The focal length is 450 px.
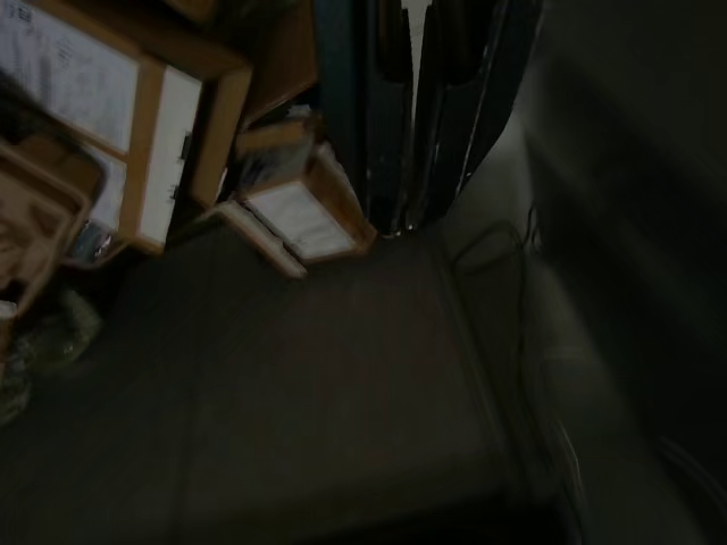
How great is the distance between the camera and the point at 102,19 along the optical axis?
40.8 cm

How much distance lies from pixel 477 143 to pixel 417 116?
1.2 cm

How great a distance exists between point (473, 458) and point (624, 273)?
0.529m

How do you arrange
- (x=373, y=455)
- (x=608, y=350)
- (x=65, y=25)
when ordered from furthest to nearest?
1. (x=608, y=350)
2. (x=373, y=455)
3. (x=65, y=25)

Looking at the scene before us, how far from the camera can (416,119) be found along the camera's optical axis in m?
0.080

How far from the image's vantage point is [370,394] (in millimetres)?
597

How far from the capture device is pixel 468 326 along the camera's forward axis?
0.640 meters

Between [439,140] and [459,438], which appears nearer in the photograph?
[439,140]

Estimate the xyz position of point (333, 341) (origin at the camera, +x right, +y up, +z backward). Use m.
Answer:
(-0.045, -0.090, -0.676)

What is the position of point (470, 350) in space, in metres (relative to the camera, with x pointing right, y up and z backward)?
(0.143, -0.092, -0.603)

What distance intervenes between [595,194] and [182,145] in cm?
75.5

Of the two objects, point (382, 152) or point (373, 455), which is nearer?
point (382, 152)

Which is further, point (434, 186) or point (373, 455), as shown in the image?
point (373, 455)

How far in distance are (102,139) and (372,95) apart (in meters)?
0.508

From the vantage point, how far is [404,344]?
24.84 inches

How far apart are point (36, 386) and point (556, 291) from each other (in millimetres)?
1024

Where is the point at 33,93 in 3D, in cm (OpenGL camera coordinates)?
(-33.5, 19.0, -45.3)

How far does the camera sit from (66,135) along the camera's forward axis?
1.573 ft

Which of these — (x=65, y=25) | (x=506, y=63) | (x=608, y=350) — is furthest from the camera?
(x=608, y=350)

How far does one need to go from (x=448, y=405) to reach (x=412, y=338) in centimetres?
11.3

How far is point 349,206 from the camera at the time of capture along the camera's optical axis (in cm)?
66.0

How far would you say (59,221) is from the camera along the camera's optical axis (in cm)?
47.7

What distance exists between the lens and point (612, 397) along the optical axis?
31.32 inches
